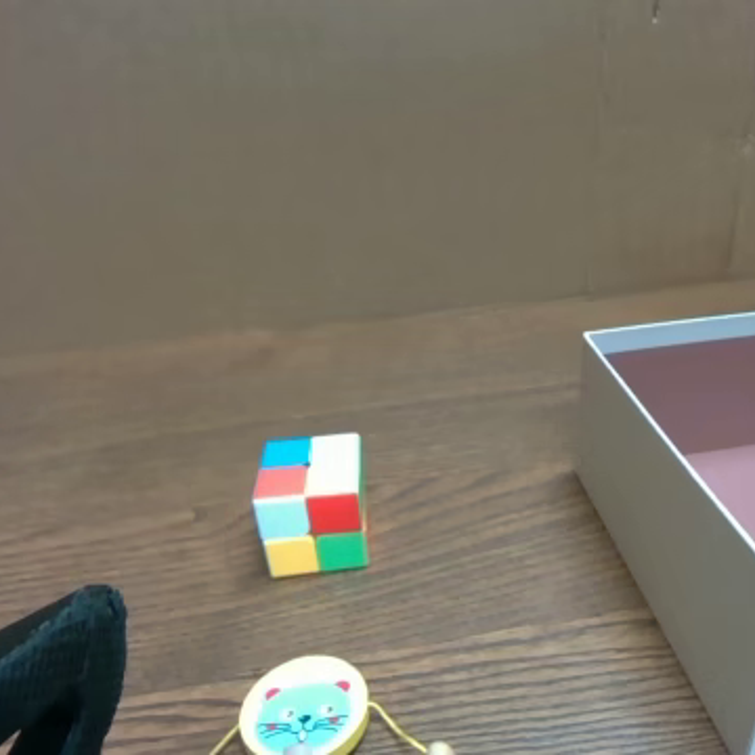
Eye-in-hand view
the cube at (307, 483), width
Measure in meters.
0.050m
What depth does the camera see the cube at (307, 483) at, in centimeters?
32.2cm
